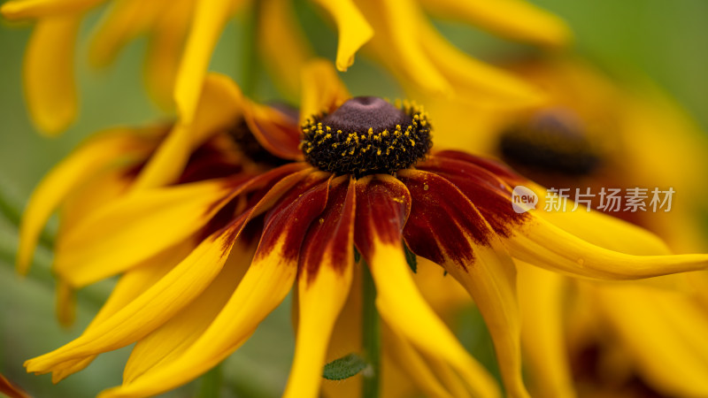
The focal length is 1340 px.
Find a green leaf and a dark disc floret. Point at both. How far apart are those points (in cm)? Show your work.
Green leaf: at (344, 367), depth ~ 17.9 cm
Dark disc floret: at (367, 137), depth ~ 19.1 cm
Gap in the image plane ~ 3.2 cm
Depth gap = 19.1 - 17.9 = 1.2 cm
Total distance = sqrt(gap in the image plane**2 + depth gap**2) = sqrt(3.2**2 + 1.2**2) = 3.4 cm
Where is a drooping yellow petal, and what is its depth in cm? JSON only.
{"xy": [147, 305], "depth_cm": 17.6}
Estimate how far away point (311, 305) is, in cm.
17.0
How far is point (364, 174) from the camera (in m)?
0.193
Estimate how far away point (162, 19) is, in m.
0.286
